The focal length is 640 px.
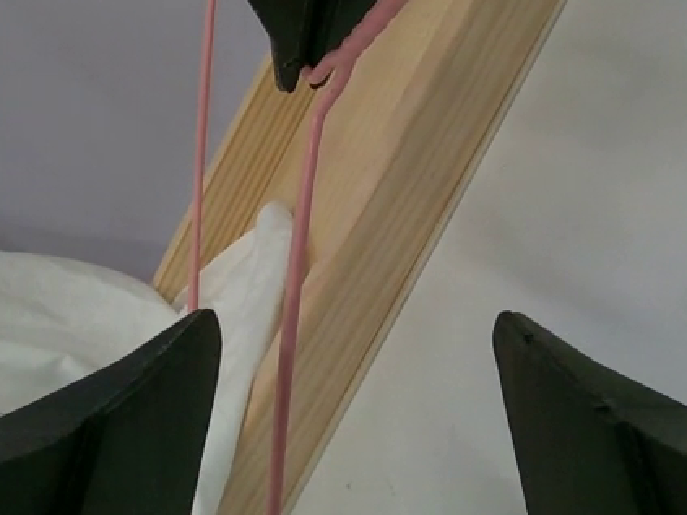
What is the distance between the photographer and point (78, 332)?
0.465 meters

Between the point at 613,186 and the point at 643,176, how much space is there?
1.4 centimetres

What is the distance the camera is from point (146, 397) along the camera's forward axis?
9.8 cm

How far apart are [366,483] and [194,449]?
0.215 meters

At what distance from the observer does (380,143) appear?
319mm

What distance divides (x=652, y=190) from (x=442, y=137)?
10.8 cm

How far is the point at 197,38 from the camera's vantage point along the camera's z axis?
0.574 meters

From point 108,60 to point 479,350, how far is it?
42.6 centimetres

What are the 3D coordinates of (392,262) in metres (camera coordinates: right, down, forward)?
(0.026, 0.002, 0.332)

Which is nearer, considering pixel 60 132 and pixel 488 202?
pixel 488 202

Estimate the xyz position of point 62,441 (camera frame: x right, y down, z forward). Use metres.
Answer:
(-0.033, 0.022, 0.076)

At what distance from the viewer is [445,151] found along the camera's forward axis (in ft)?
1.057

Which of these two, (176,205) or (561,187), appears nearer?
(561,187)

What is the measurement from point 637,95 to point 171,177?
446 mm

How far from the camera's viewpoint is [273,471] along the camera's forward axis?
0.339 metres

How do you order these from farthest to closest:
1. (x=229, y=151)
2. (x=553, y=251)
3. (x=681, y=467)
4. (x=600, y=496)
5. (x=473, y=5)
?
(x=229, y=151) → (x=473, y=5) → (x=553, y=251) → (x=600, y=496) → (x=681, y=467)

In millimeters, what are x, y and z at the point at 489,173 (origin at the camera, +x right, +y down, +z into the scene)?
(76, -44, 326)

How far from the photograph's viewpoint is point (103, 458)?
0.268 feet

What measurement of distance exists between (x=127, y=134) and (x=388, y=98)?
27.1 centimetres

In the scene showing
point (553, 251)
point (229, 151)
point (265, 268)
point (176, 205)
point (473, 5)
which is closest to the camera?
point (553, 251)

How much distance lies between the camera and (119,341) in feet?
1.536

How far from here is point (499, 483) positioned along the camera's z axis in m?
0.256

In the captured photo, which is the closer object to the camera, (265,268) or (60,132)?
(265,268)
